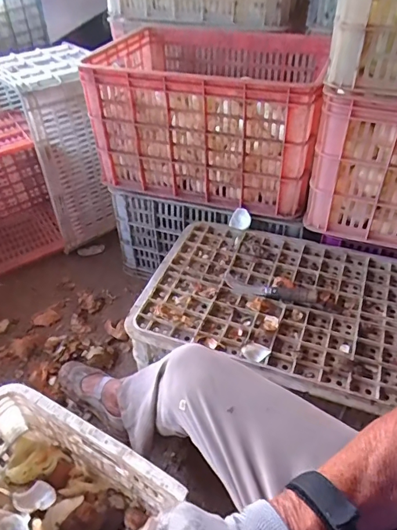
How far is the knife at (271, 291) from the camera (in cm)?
79.7
